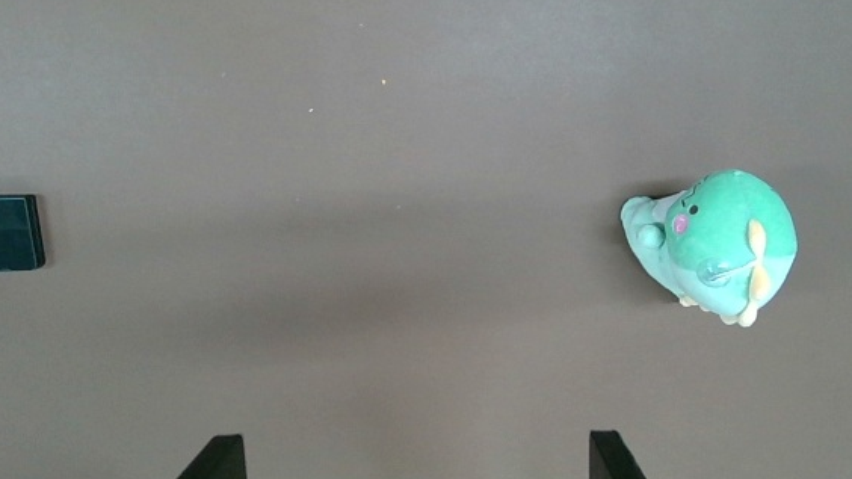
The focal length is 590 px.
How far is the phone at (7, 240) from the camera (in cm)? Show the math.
Real size ≈ 8.5 cm
Edges: (7, 195), (7, 271)
Size in pixels = 271 - 195 = 76 px
Depth = focal length × real size / size in pixels = 590 × 8.5 / 76 = 66.0 cm
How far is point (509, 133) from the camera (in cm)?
62.4
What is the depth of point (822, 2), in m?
0.59
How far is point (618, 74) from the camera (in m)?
0.61
